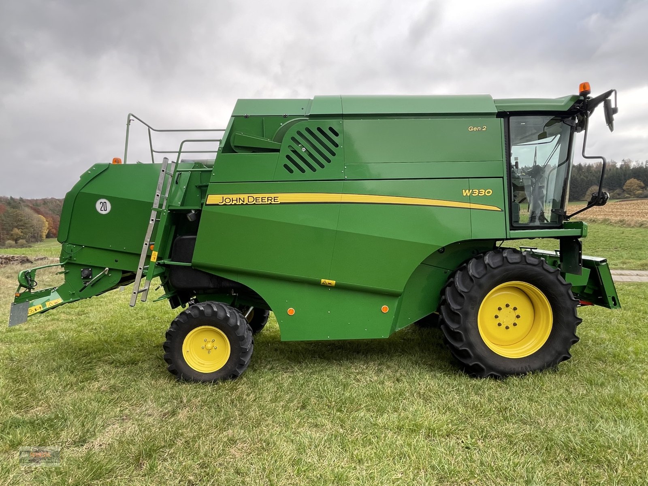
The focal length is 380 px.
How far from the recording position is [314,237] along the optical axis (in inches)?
144

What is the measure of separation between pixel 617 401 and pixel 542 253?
7.97 feet

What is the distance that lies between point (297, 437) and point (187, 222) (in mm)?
2473

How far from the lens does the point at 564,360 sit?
12.5 ft

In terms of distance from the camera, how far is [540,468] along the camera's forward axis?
7.68ft

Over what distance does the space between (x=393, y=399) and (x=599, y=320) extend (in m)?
4.25

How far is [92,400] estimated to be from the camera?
10.8 ft

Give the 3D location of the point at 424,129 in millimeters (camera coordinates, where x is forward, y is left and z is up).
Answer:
(3693, -975, 1097)

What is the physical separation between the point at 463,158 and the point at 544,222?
3.68ft

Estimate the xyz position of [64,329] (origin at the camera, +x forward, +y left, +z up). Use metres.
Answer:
(5.68, 3.87, -1.29)

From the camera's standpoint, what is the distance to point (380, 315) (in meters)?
3.82

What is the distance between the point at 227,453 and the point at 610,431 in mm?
2639

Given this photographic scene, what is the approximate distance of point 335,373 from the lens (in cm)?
383

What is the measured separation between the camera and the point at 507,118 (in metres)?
3.80

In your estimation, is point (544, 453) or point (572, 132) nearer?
point (544, 453)

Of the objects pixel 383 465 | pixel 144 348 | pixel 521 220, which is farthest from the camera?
pixel 144 348

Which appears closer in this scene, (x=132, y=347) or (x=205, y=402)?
(x=205, y=402)

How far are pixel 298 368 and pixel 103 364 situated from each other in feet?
7.17

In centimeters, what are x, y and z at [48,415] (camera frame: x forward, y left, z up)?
(304, 219, -138)

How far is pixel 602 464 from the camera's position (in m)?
2.37

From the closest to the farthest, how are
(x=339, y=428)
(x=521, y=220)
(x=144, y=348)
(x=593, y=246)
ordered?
(x=339, y=428)
(x=521, y=220)
(x=144, y=348)
(x=593, y=246)

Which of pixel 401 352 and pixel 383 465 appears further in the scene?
pixel 401 352

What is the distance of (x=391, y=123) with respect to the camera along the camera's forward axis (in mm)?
3691
